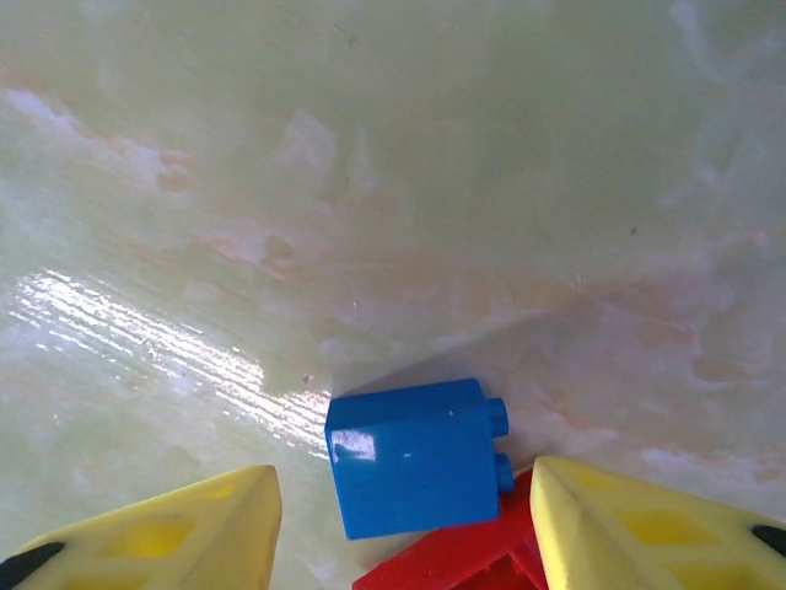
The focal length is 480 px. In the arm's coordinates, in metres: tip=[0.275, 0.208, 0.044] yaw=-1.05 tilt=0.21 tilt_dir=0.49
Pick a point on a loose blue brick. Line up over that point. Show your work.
Loose blue brick: at (413, 459)
Where the gripper would land: (403, 432)
Error right in the image ≈ 0.002 m
Error up in the image ≈ -0.007 m
Image right, in the arm's axes = (cos(yaw), sin(yaw)) = (cos(-1.05), sin(-1.05)) = (0.498, -0.867)
Image up, in the arm's axes = (-sin(yaw), cos(yaw)) = (0.867, 0.498)
Move = error right · image right + error up · image up = 0.002 · (0.498, -0.867) + (-0.007) · (0.867, 0.498) = (-0.005, -0.005) m
New position = tip + move = (0.275, 0.208) + (-0.005, -0.005) = (0.270, 0.203) m
Distance to move = √((-0.005)² + (-0.005)²) = 0.007 m
Already lined up (within 0.02 m)? 0.007 < 0.02, so yes
